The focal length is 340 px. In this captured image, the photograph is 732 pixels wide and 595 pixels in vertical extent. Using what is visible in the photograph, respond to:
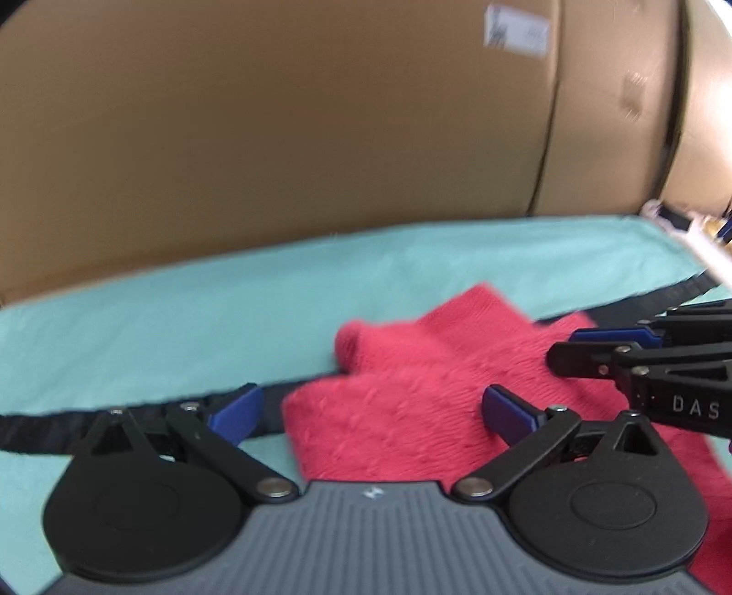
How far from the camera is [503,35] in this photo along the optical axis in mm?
228

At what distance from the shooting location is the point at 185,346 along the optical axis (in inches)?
7.90

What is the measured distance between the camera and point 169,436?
0.267ft

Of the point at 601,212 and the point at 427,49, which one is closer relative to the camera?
the point at 427,49

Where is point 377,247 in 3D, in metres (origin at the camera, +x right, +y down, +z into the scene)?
(0.001, -0.052, 0.297)

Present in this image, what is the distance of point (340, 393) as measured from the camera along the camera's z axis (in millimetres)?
146

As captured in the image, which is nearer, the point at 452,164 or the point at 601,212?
the point at 452,164

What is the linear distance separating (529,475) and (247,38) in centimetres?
29.8

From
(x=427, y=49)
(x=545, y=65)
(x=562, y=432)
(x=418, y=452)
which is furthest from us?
(x=545, y=65)

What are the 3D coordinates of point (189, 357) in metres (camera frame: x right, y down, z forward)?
(-0.120, 0.032, 0.193)

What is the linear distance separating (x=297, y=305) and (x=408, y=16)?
25.5 centimetres

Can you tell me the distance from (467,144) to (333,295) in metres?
0.199

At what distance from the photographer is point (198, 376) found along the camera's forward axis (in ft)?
0.597

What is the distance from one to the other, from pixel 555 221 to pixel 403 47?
0.274 metres

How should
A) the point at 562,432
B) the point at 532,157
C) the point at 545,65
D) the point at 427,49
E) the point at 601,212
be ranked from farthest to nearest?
the point at 601,212 → the point at 532,157 → the point at 545,65 → the point at 427,49 → the point at 562,432

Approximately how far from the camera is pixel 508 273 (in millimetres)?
281

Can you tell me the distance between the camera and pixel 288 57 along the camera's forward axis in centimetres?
20.5

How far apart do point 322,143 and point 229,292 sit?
0.144m

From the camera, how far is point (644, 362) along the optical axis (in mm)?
114

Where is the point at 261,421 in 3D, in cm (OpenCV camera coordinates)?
(-6.0, 6.0, 16.4)

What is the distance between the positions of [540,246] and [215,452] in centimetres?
34.4

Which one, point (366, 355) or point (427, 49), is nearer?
point (366, 355)

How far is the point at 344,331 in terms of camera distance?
0.627ft
